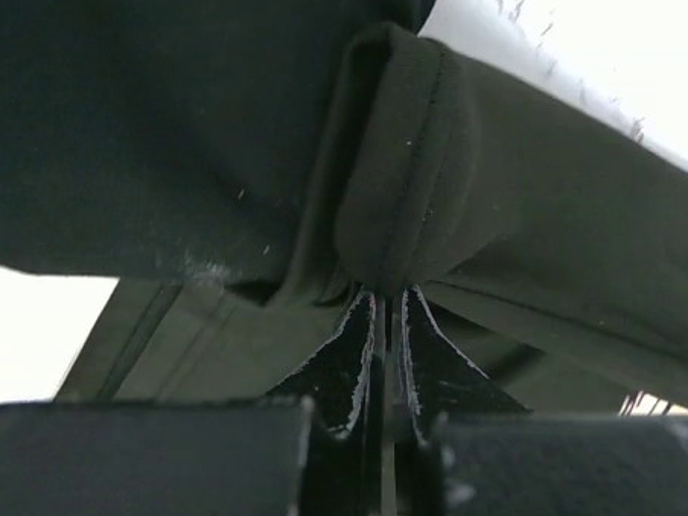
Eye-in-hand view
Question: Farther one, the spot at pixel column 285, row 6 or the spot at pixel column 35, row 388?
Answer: spot at pixel column 35, row 388

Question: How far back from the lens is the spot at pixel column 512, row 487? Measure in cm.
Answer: 3.1

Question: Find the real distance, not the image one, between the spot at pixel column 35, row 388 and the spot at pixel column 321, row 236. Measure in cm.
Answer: 15.2

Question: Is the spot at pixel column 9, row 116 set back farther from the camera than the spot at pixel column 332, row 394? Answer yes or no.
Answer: yes

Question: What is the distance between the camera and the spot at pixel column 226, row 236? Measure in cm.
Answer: 15.3

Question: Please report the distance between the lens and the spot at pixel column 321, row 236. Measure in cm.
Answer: 16.3

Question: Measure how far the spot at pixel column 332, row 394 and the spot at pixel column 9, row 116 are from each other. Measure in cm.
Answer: 10.0

